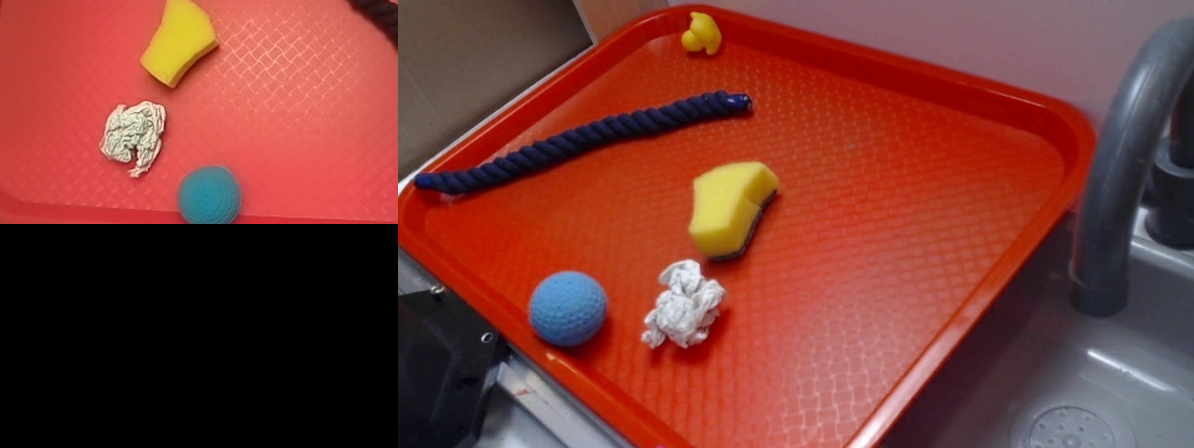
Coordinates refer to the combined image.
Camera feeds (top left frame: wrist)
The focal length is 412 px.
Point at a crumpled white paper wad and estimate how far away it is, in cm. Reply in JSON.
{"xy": [133, 136], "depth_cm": 28.3}
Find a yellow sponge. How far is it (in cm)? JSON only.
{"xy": [178, 40], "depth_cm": 27.3}
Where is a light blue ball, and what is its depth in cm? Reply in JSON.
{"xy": [209, 197], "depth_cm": 26.8}
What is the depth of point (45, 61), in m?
0.31
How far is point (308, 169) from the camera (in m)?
0.29
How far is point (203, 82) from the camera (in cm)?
29.9
